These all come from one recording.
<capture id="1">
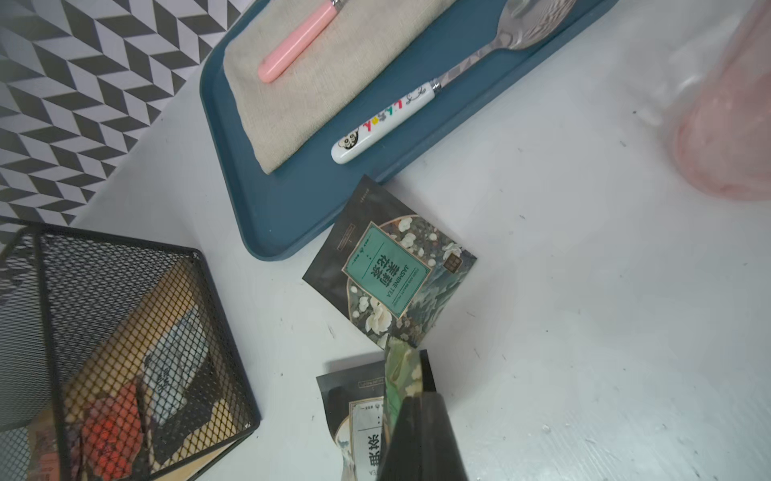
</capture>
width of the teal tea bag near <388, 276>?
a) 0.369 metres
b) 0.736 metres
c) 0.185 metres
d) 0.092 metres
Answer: d
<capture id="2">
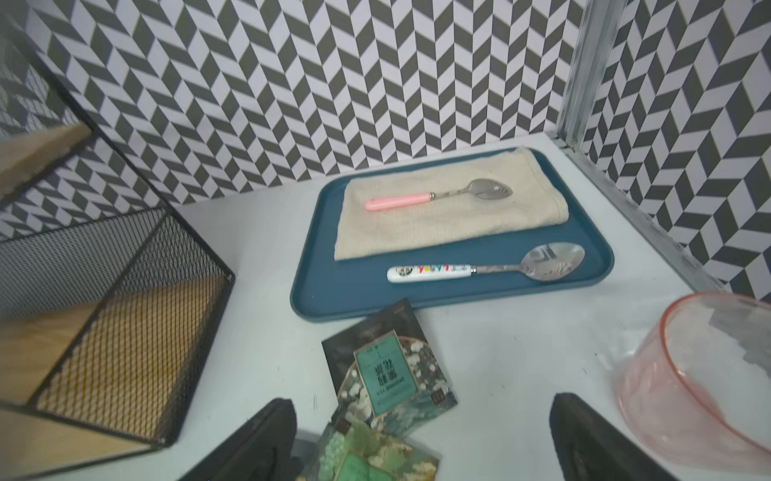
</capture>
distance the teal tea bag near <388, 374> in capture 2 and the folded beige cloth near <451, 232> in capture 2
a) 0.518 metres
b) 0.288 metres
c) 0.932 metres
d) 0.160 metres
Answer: d
